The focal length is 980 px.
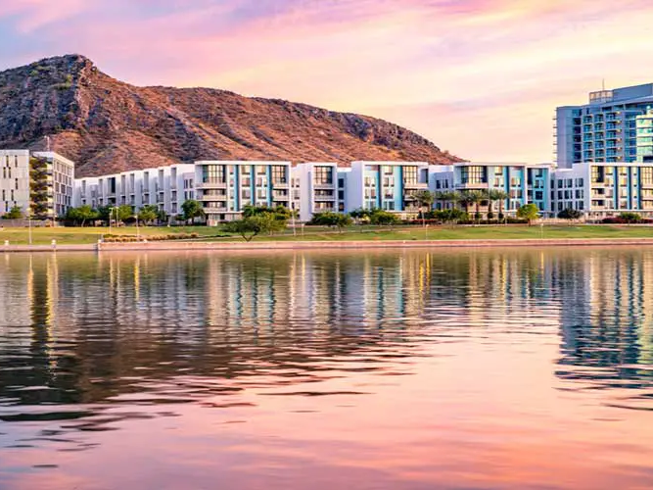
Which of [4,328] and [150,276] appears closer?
[4,328]

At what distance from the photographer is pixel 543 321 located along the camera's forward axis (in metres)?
41.8

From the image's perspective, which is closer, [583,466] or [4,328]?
[583,466]

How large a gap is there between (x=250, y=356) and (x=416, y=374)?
653 cm

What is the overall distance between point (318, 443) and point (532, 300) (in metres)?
35.7

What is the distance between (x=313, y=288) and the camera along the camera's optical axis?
6334 centimetres

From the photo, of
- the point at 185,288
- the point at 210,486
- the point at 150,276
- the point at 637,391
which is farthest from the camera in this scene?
the point at 150,276

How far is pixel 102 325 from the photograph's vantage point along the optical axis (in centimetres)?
4171

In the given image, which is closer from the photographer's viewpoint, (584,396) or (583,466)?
(583,466)

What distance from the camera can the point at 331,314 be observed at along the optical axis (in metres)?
46.2

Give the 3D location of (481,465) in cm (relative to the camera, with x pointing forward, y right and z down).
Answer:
(1740, 275, 392)

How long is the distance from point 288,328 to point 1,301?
23.0 metres

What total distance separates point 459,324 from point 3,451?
25110 mm

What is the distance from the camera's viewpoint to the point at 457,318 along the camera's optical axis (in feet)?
142

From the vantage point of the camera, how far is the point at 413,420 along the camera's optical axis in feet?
69.5

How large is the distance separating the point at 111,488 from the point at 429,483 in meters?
5.29

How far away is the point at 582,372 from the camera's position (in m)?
27.6

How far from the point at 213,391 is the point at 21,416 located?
5.01 metres

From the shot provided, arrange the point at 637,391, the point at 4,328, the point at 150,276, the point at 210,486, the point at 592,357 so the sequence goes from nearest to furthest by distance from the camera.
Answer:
the point at 210,486 < the point at 637,391 < the point at 592,357 < the point at 4,328 < the point at 150,276

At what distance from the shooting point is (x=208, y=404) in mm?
23167

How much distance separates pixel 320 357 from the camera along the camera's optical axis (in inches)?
1224

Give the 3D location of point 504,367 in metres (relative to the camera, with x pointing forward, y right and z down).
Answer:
(28.65, 5.21, 3.57)

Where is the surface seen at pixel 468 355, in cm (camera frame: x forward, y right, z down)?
(3128, 454, 352)
